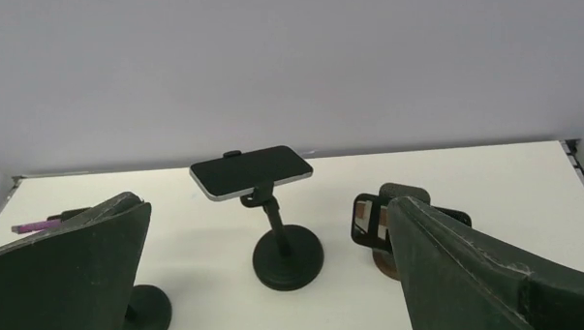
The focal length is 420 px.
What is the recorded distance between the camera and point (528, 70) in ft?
2.160

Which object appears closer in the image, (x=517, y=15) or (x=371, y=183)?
(x=517, y=15)

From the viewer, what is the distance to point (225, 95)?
739mm

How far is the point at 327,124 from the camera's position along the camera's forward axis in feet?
2.543

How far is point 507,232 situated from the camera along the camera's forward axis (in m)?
0.636

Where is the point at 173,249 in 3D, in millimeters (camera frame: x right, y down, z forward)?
(-205, 145, 721)

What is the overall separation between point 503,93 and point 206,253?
0.557 meters

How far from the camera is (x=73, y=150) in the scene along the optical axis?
34.69 inches

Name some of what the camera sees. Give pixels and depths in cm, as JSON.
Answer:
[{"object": "brown-based holder", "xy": [371, 224], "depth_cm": 57.8}]

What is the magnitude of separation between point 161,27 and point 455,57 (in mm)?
465

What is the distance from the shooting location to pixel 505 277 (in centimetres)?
7.8

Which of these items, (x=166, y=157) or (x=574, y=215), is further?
(x=166, y=157)

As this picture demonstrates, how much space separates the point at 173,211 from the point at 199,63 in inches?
11.10

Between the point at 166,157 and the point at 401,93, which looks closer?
the point at 401,93

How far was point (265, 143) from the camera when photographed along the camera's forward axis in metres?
0.825

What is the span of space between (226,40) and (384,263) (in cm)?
42.2

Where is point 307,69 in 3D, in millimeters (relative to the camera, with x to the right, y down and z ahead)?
(25, -159, 688)

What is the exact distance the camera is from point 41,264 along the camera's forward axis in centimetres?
8.1
